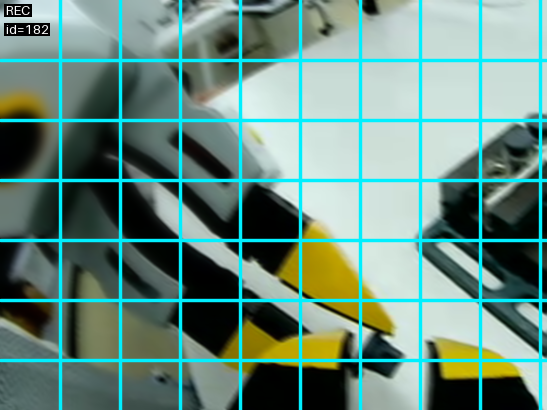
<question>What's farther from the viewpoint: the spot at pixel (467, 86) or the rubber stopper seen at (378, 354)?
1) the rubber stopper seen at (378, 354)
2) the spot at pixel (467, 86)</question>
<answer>2</answer>
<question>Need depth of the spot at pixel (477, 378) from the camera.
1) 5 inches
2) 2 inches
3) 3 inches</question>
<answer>3</answer>
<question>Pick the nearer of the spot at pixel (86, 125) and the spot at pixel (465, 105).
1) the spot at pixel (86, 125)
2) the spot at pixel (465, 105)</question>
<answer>1</answer>
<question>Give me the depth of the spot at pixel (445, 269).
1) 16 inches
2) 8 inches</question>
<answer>2</answer>
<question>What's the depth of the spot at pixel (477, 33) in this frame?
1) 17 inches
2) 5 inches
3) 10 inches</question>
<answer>1</answer>
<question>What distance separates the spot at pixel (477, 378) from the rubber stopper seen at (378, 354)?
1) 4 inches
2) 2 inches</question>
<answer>2</answer>
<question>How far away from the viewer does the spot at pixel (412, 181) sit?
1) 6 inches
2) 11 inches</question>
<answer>2</answer>
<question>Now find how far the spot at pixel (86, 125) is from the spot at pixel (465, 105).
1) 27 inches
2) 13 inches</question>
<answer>2</answer>
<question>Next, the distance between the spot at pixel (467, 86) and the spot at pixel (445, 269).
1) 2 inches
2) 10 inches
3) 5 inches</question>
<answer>2</answer>
